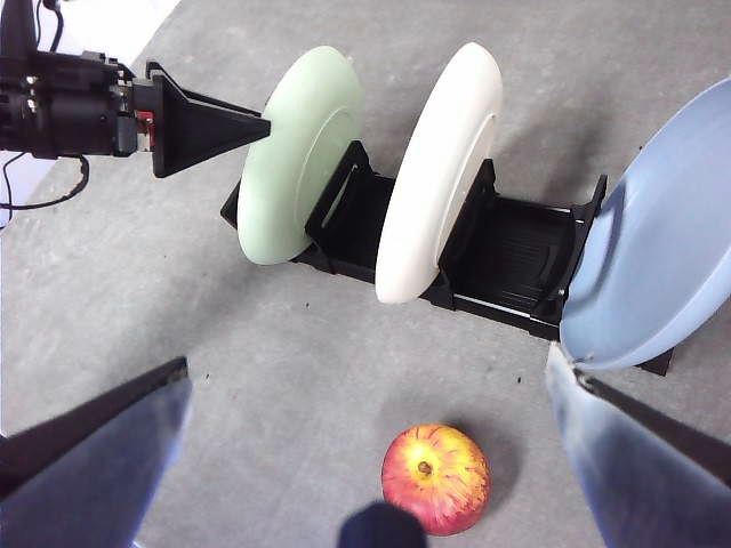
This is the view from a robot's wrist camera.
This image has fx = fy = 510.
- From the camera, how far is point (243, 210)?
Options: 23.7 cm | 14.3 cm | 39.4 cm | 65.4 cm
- 39.4 cm
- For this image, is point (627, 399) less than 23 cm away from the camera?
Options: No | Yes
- Yes
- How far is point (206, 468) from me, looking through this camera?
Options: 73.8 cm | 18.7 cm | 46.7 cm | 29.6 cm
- 46.7 cm
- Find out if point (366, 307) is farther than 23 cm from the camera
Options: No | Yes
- Yes
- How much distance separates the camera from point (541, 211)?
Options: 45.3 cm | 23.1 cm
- 45.3 cm
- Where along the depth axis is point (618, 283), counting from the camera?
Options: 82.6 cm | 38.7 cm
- 38.7 cm
